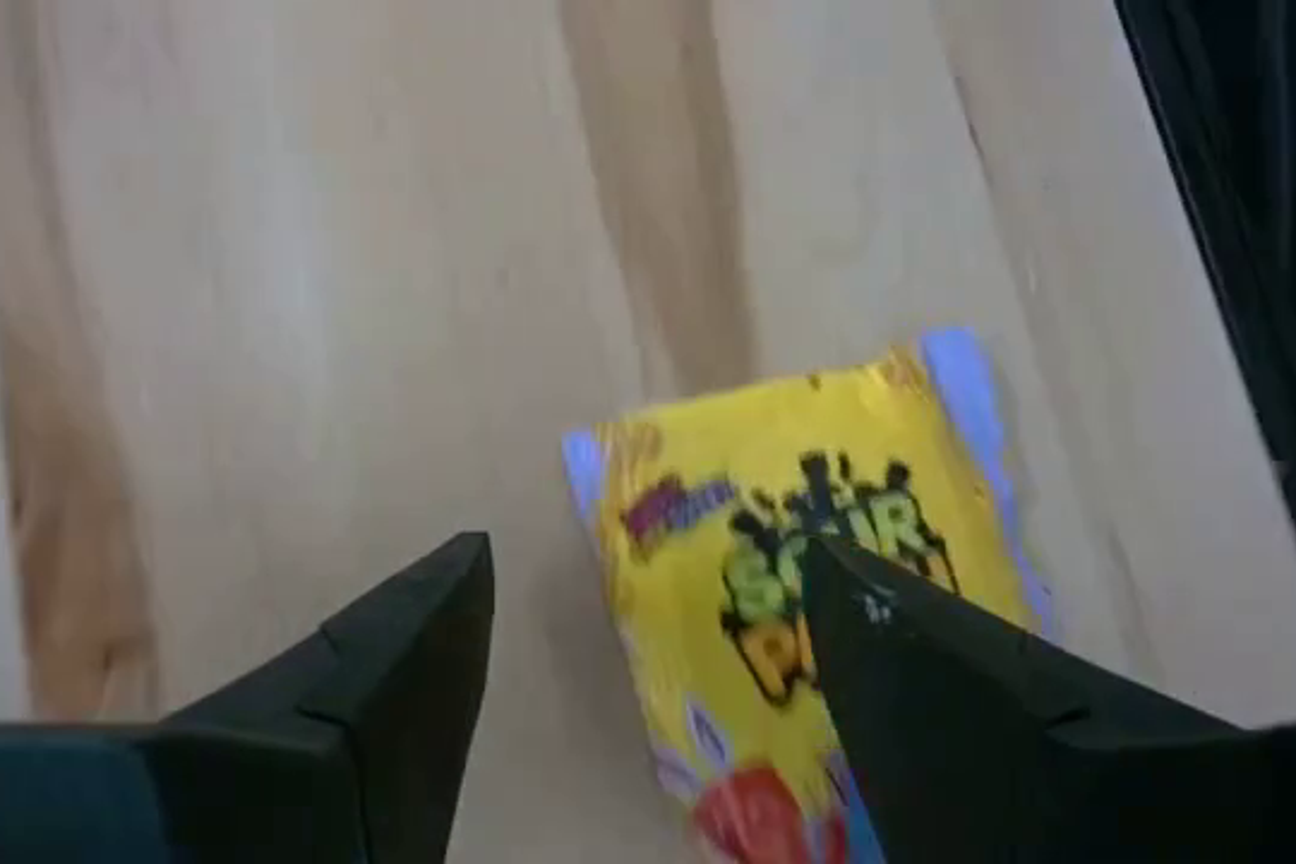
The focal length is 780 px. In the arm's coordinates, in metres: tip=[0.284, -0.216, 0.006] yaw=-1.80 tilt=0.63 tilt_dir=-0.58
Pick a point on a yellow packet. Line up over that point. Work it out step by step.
Yellow packet: pixel (754, 510)
Going straight down, the gripper lands at: (631, 580)
Error right in the image: about 0.021 m
Error up in the image: about 0.011 m
Image right, in the arm's axes = (cos(yaw), sin(yaw)) = (cos(-1.80), sin(-1.80)) = (-0.227, -0.974)
Image up, in the arm's axes = (-sin(yaw), cos(yaw)) = (0.974, -0.227)
Move = error right * image right + error up * image up = 0.021 * (-0.227, -0.974) + 0.011 * (0.974, -0.227) = (0.006, -0.023) m
Goal = tip + move = (0.284, -0.216) + (0.006, -0.023) = (0.290, -0.239) m
Length of the move = sqrt(0.006^2 + (-0.023)^2) = 0.024 m
Lined up before moving (within 0.02 m)? 0.024 >= 0.02, so no
